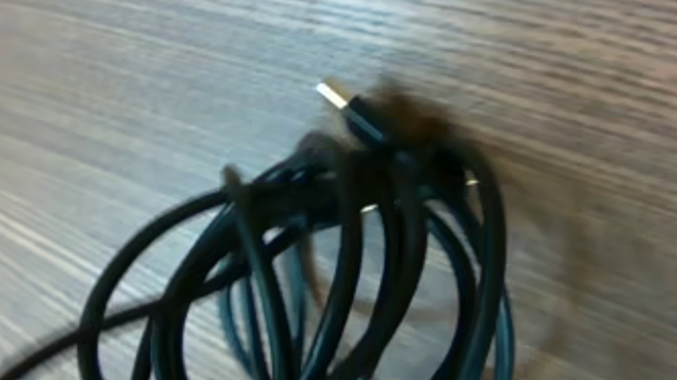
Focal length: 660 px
range to the spot at pixel (450, 234) - 0.204 m
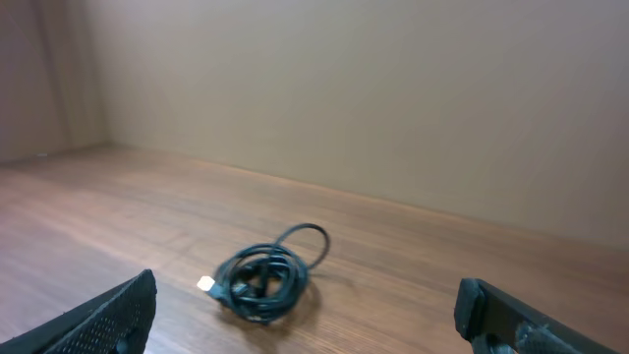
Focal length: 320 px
range to the spot at pixel (284, 240) - 0.496 m
